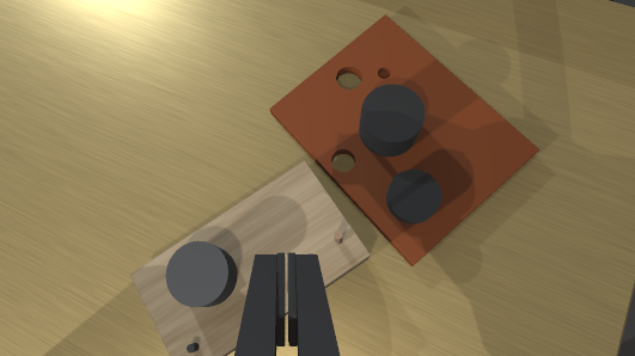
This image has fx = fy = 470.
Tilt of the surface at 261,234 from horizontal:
0 deg
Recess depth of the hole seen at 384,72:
0.7 centimetres
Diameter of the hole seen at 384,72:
1.0 centimetres
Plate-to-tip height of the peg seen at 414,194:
1.6 centimetres
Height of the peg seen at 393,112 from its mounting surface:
3.4 centimetres
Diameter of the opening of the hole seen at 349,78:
2.0 centimetres
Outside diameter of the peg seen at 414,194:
3.5 centimetres
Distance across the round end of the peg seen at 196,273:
3.8 centimetres
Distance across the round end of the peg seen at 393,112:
4.3 centimetres
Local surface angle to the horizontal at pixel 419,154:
0 deg
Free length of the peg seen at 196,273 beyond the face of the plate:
2.8 centimetres
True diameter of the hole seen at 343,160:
1.8 centimetres
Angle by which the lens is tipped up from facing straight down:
15 deg
